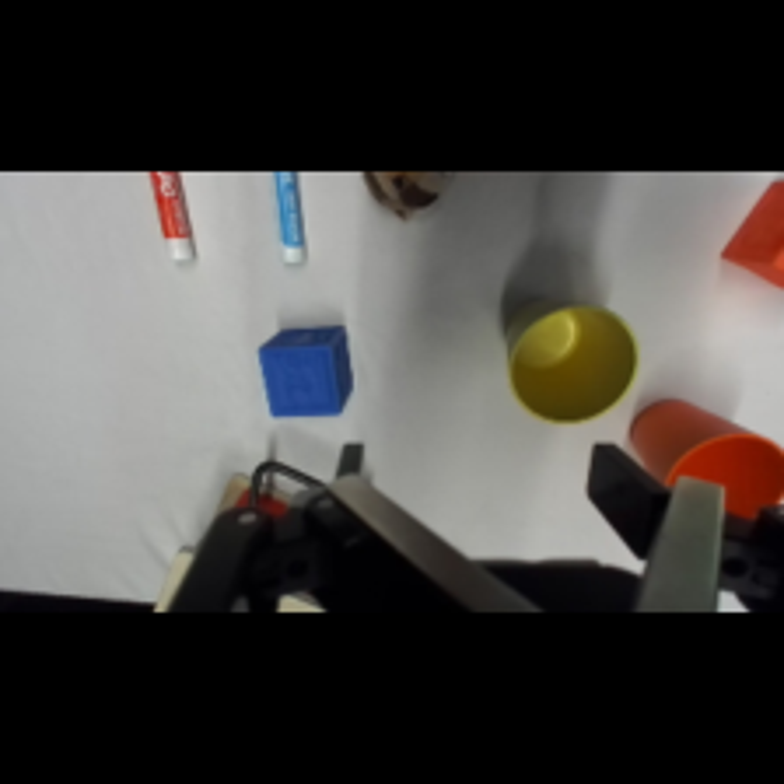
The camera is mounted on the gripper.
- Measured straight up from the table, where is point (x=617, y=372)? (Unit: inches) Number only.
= 2.3
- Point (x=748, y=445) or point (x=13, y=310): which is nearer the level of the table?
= point (x=13, y=310)
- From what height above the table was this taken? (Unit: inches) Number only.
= 13.4
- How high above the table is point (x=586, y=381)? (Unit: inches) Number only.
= 1.7
